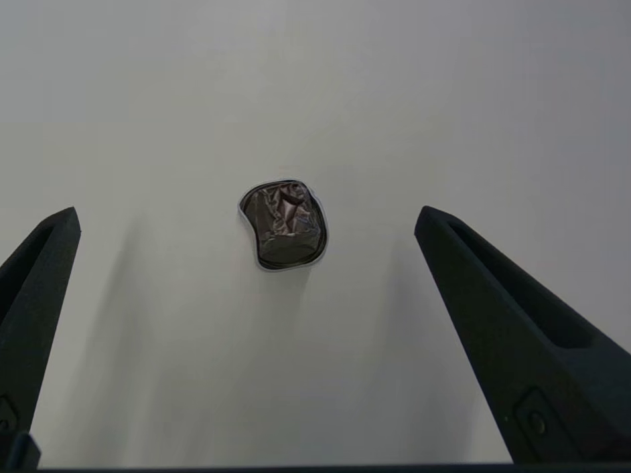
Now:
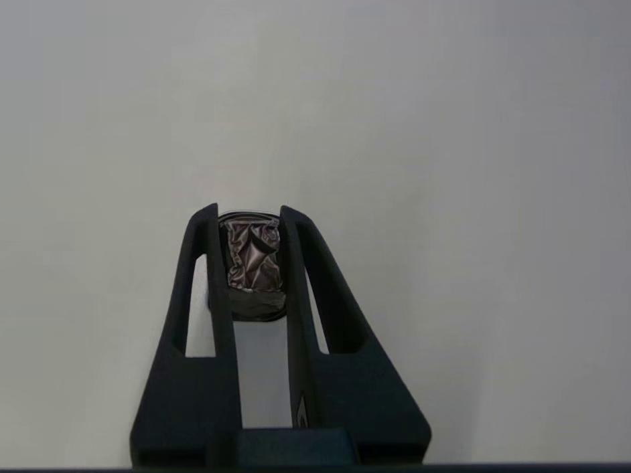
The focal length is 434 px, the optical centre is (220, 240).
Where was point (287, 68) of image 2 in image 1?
[320, 28]
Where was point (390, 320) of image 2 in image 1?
[412, 261]
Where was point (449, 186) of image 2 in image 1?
[470, 140]
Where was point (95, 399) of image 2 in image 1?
[136, 325]
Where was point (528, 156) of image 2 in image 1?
[547, 114]
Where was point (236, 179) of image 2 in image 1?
[271, 129]
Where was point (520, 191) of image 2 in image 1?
[538, 146]
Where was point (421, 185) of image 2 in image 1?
[444, 139]
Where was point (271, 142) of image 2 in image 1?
[304, 96]
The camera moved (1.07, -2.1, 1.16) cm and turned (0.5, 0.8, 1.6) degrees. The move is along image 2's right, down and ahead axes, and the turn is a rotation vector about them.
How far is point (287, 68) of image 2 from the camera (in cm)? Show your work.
Match in image 1: (320, 28)
Lens distortion: small
Without the rotation = (320, 28) rotated by (-0.5, -0.8, -1.6) degrees = (307, 31)
Shift in y = 31 − 68 = -37 px
Pixels from centre = 31 − 240 = -209 px
Depth = (focal length × move down − pixels from centre × move ahead) ÷ shift = (434 × (-2.1) − (-209) × 1.16) ÷ (-37) = (-911.4 − (-242.44)) ÷ (-37) = -668.96 ÷ (-37) = 18.1 cm
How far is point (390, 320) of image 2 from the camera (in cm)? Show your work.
Match in image 1: (412, 261)
Lens distortion: small
Without the rotation = (412, 261) rotated by (-0.5, -0.8, -1.6) degrees = (405, 259)
Shift in y = 259 − 320 = -61 px
Pixels from centre = 259 − 240 = 19 px
Depth = (focal length × move down − pixels from centre × move ahead) ÷ shift = (434 × (-2.1) − 19 × 1.16) ÷ (-61) = (-911.4 − 22.04) ÷ (-61) = -933.44 ÷ (-61) = 15.3 cm
